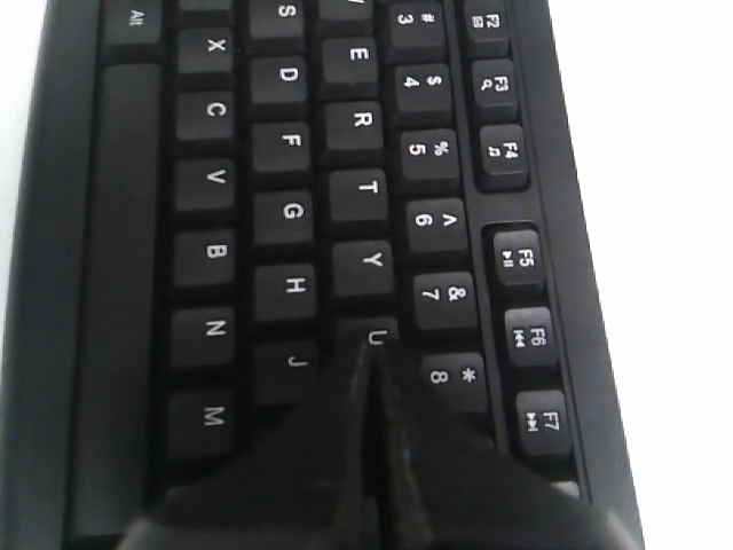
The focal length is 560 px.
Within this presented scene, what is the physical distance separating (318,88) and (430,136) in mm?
32

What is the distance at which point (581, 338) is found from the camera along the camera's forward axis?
0.445 feet

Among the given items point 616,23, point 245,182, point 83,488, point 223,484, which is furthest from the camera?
point 616,23

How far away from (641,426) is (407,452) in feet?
0.33

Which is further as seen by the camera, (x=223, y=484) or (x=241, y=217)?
(x=241, y=217)

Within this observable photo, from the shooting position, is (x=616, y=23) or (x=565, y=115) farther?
(x=616, y=23)

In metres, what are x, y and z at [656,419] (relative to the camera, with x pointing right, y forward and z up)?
(0.075, 0.148, -0.043)

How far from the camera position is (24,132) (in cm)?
16.5

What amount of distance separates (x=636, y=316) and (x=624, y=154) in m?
0.05

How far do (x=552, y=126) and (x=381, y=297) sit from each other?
0.07 m

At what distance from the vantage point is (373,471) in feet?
0.35

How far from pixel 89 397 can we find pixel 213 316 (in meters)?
0.03

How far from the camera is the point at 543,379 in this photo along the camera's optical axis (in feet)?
0.43

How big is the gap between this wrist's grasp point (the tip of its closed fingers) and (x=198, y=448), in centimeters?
4.0

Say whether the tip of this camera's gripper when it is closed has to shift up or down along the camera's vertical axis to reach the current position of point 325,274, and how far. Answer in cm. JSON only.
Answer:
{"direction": "up", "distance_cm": 2.8}

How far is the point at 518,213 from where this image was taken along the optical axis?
0.14 metres

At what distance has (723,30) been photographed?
0.590 ft

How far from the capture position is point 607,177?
16.4 centimetres

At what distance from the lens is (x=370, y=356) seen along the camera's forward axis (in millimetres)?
105

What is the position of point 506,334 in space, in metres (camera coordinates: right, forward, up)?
(0.033, 0.133, -0.019)

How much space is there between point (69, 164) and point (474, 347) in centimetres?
11.2

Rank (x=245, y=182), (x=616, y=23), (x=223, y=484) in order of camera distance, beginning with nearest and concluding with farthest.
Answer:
(x=223, y=484)
(x=245, y=182)
(x=616, y=23)

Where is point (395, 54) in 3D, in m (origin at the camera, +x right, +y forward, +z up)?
(0.008, 0.153, 0.054)

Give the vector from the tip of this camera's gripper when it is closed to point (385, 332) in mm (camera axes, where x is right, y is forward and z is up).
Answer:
(3, 13, 15)

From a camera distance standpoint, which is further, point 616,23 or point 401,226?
point 616,23

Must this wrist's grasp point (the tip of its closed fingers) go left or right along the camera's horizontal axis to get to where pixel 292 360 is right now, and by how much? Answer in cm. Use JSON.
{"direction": "left", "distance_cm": 1.8}

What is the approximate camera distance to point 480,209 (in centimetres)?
14.5
